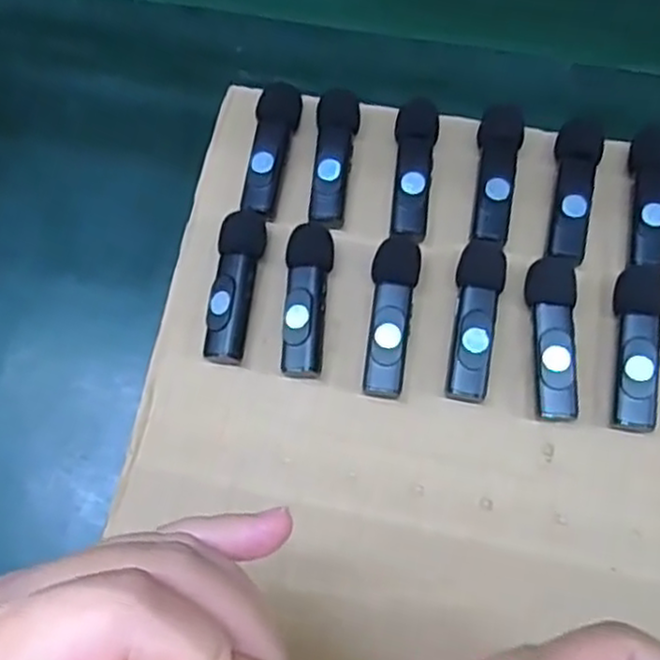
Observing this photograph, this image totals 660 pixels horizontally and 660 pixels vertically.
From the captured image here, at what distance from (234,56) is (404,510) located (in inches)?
9.55

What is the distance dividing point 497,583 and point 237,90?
9.51 inches

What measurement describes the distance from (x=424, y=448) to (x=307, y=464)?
0.047m

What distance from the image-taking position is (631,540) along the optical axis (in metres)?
0.279

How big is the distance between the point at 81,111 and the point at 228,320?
0.510 feet

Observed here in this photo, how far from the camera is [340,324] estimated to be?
0.308 metres

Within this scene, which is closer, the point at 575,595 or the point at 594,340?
the point at 575,595

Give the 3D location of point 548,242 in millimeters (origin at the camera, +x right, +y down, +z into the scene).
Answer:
(90, -37, 306)

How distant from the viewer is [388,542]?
11.07 inches

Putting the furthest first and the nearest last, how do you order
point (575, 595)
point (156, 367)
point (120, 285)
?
1. point (120, 285)
2. point (156, 367)
3. point (575, 595)

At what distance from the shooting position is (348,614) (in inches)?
10.79

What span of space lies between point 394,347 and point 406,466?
47 millimetres

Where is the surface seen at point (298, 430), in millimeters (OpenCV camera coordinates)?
(-13, 40, 295)

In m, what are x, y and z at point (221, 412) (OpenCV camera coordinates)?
(-0.044, 0.033, 0.297)

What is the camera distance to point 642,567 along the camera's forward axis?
0.275 m

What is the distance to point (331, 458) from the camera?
0.292 metres

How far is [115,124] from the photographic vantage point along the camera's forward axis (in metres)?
0.360

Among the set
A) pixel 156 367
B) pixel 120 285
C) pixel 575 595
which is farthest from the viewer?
pixel 120 285

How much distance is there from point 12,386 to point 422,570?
20.4 cm

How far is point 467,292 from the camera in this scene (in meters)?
0.296

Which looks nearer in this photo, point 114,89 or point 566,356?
point 566,356

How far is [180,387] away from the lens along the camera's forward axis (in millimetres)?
300

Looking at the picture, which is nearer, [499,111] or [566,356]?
[566,356]
